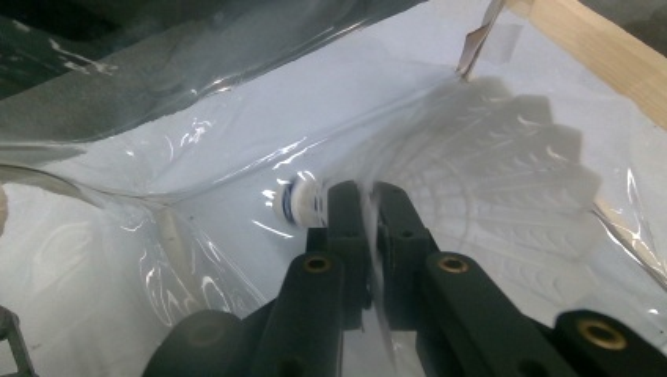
- camera range to the surface at (175, 241): 21cm
- d_depth(the surface at (456, 27), the surface at (313, 259)): 22cm
- farther from lens, the surface at (305, 200) or the surface at (412, 245): the surface at (305, 200)
- dist the surface at (456, 27) to the white shuttlecock located at (505, 179): 15cm
- depth to the white shuttlecock located at (505, 179): 22cm
- the surface at (173, 225) z distance from camera: 22cm
- distance from camera to the surface at (329, 168): 23cm
